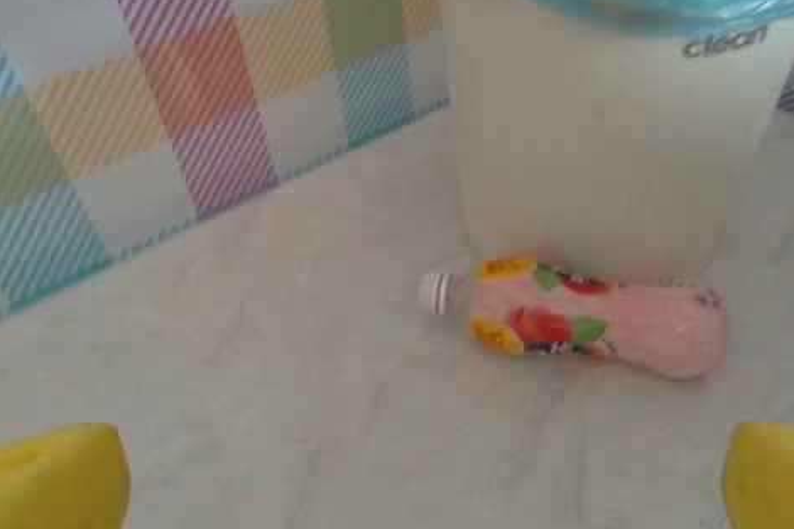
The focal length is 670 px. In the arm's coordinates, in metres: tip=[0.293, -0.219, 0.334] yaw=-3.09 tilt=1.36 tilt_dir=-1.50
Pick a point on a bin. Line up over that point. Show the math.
Bin: at (615, 158)
Going straight down, the gripper lands: below the image
Gap right in the image: about 0.116 m
Gap up in the image: about 0.303 m
Image right, in the arm's axes = (cos(yaw), sin(yaw)) = (cos(-3.09), sin(-3.09)) = (-0.999, -0.052)
Image up, in the arm's axes = (-sin(yaw), cos(yaw)) = (0.052, -0.999)
Move = gap right * image right + gap up * image up = 0.116 * (-0.999, -0.052) + 0.303 * (0.052, -0.999) = (-0.100, -0.309) m
Goal = tip + move = (0.293, -0.219) + (-0.100, -0.309) = (0.193, -0.528) m
Distance to move = sqrt((-0.100)^2 + (-0.309)^2) = 0.325 m
Lined up already (within 0.02 m)? 0.325 >= 0.02, so no
